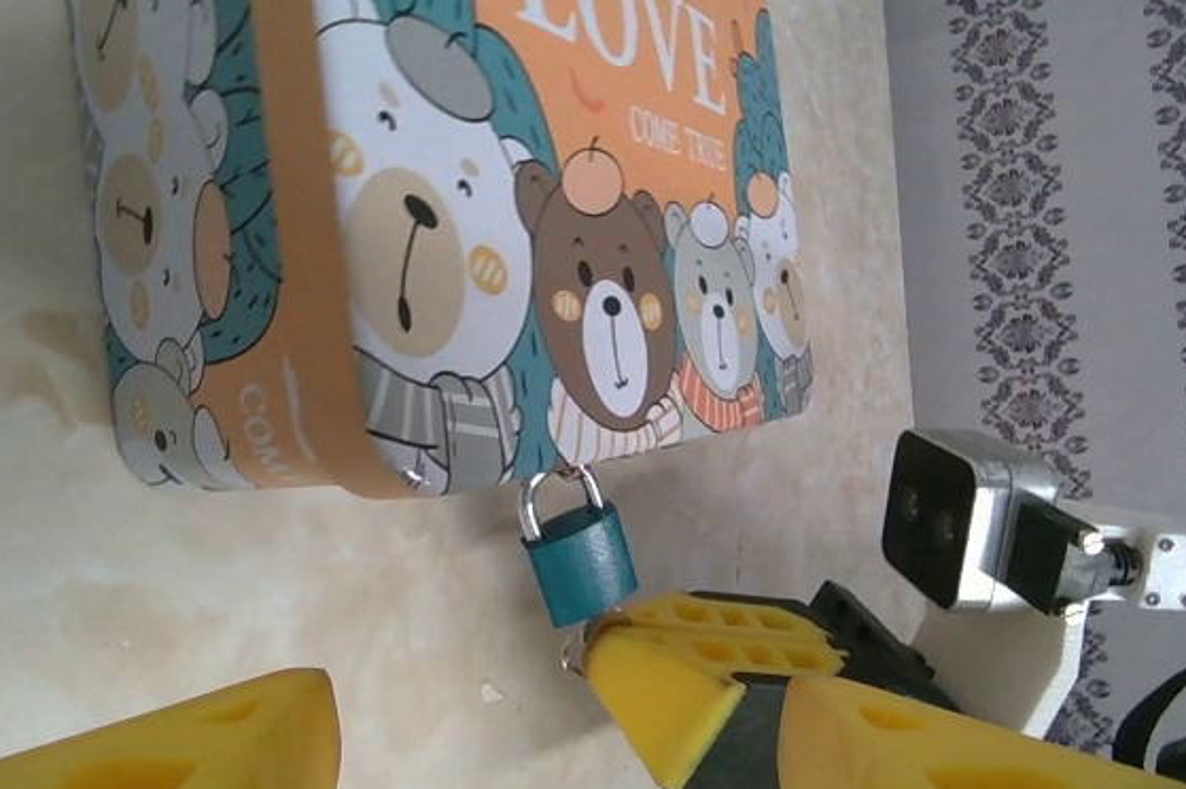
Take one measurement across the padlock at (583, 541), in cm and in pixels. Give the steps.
Physical size ≈ 2.3 cm
Edges: (531, 560), (621, 528)
Size in pixels = √((621 - 531)² + (560 - 528)²) = 96 px
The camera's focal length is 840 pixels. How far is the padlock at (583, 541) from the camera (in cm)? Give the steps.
Depth = focal length × physical size / size in pixels = 840 × 2.3 / 96 = 20.1 cm
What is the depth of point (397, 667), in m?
0.206
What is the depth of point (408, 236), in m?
0.120
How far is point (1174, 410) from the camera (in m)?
0.592
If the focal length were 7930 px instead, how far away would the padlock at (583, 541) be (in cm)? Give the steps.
Depth = focal length × physical size / size in pixels = 7930 × 2.3 / 96 = 190.0 cm
